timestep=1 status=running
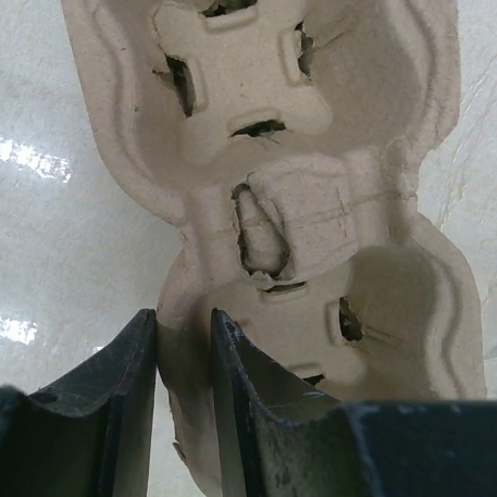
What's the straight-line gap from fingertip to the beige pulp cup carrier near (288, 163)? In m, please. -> The Euclidean distance from the gripper fingertips to the beige pulp cup carrier near (288, 163) is 0.063 metres.
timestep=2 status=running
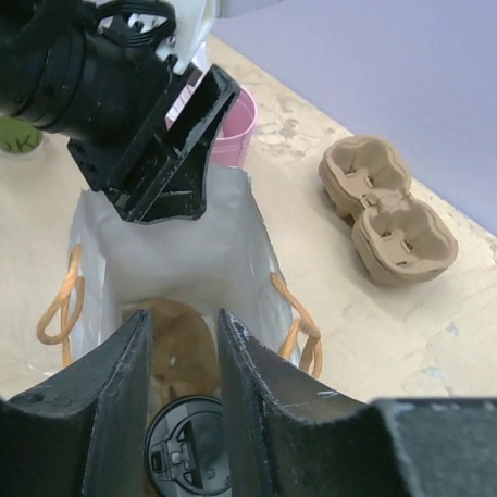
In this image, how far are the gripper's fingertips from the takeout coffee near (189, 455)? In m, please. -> The straight-line distance between the gripper tips and the takeout coffee near (189, 455) is 0.204 metres.
